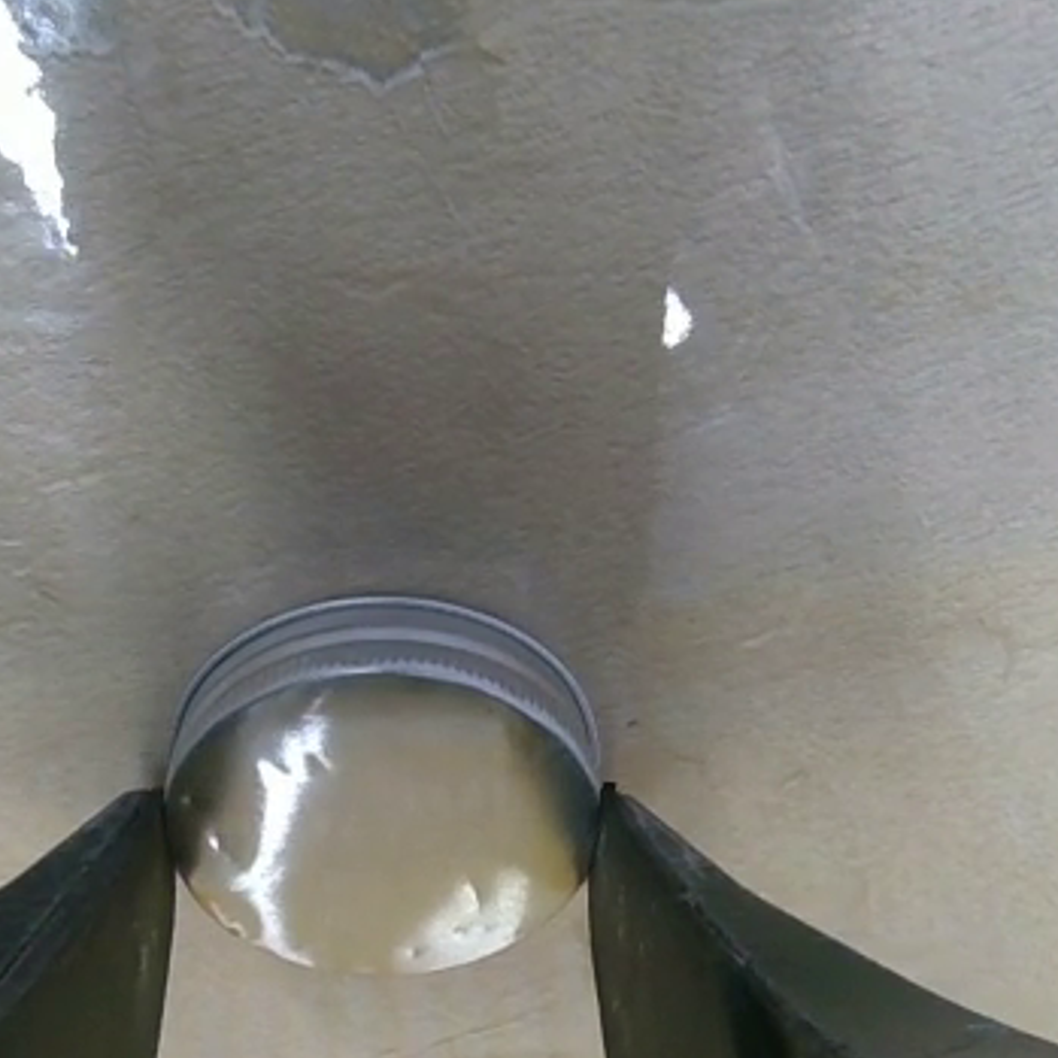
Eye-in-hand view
Input: I need the width of the silver-grey cap. [centimeters]
Output: 5.2
Input: i need the depth for the silver-grey cap
[centimeters]
Output: 13.8
